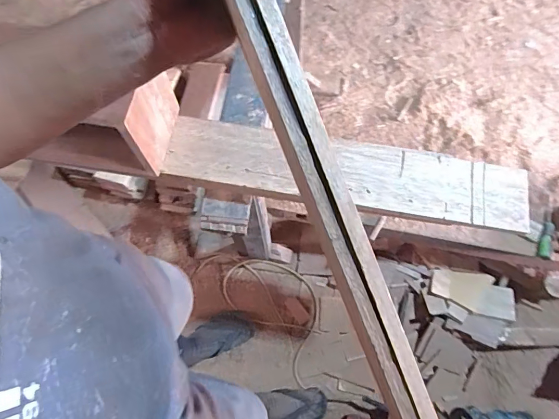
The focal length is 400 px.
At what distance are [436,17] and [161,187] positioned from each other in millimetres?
1329

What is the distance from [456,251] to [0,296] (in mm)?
1160

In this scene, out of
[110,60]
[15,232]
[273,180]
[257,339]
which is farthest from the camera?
[257,339]

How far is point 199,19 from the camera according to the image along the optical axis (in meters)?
0.32

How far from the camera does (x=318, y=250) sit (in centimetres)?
136.3

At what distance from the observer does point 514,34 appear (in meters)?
1.64

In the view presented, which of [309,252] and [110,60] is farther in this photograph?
[309,252]

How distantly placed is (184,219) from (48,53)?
1122mm

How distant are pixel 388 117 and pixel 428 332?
806 millimetres

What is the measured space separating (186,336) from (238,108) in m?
0.84

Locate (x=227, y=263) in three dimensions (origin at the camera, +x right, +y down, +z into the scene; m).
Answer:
(-0.178, 0.185, 1.369)

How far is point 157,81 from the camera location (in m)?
0.56

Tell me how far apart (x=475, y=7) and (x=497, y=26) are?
0.12m

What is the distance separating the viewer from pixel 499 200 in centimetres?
60.4

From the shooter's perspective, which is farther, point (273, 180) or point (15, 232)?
point (273, 180)

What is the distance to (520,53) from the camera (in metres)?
1.62

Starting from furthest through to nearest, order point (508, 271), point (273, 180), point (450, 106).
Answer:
1. point (450, 106)
2. point (508, 271)
3. point (273, 180)

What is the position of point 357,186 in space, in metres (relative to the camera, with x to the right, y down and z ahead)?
(0.120, -0.035, 0.621)

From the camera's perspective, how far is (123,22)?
0.31m

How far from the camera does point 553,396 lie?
1151mm

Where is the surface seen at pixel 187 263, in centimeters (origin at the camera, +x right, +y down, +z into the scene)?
(-31.7, 18.6, 138.0)

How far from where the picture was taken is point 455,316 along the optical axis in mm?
1146

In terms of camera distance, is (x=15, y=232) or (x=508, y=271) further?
(x=508, y=271)
